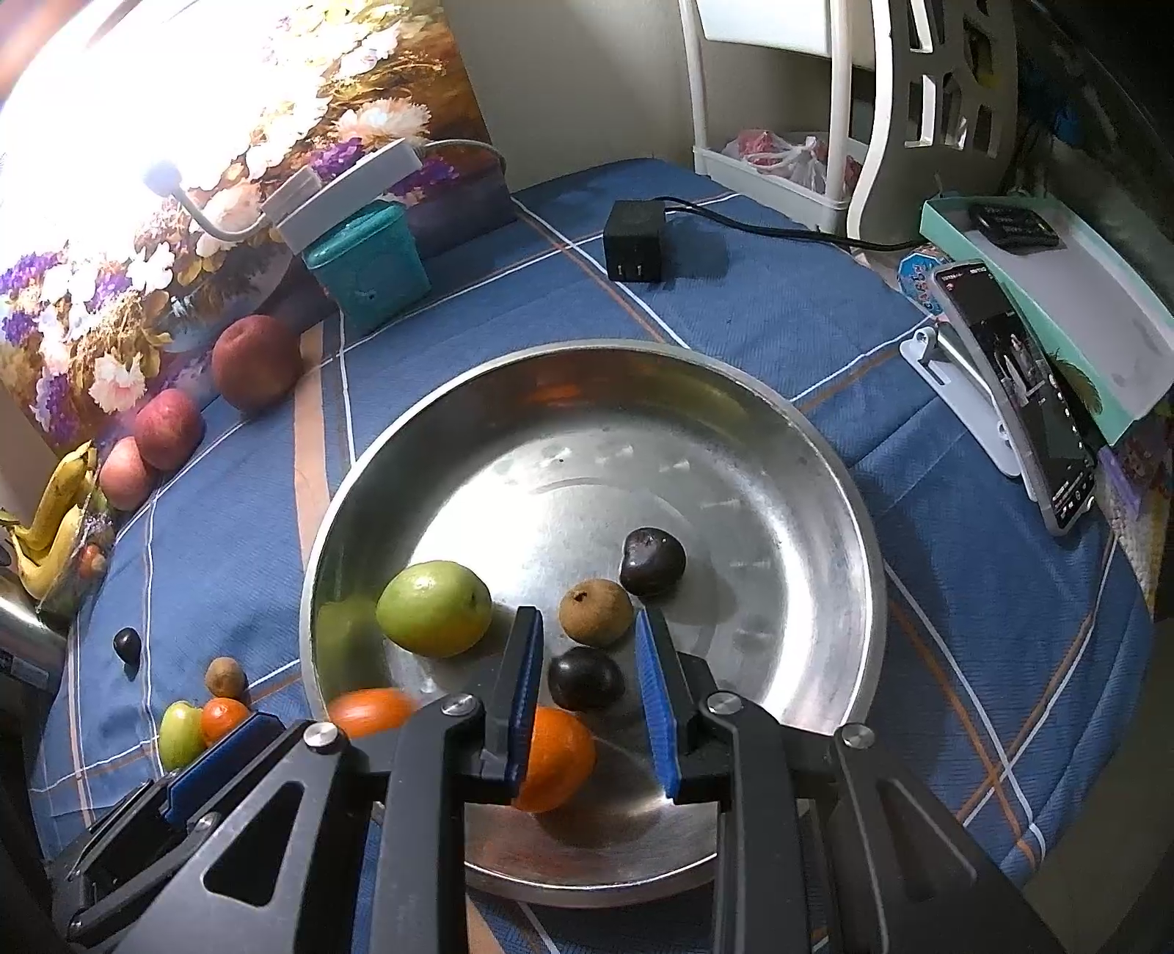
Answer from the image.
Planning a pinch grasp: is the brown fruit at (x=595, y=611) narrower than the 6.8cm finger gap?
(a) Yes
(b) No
(a)
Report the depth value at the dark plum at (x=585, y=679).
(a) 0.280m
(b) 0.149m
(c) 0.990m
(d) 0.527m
(b)
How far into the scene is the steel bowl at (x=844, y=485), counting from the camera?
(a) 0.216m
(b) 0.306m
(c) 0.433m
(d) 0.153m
(d)
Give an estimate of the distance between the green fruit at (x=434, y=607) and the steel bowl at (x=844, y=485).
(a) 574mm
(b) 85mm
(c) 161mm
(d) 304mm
(c)
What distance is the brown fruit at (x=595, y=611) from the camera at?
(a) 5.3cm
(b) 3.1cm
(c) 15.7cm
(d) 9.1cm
(c)
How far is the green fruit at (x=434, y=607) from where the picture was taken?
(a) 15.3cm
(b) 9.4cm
(a)
